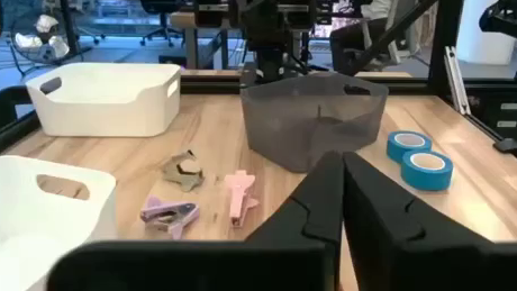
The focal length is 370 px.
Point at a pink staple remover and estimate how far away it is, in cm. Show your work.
Pixel: (241, 180)
Edges: (239, 171), (244, 217)
Apparent size = √((244 − 239)² + (217 − 171)²) = 46 px
Actual size ≈ 4.8 cm
Distance = focal length × actual size / apparent size = 370 × 4.8 / 46 = 38.6 cm
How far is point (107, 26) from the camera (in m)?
4.327
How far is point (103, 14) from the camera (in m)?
4.276
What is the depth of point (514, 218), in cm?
39.3
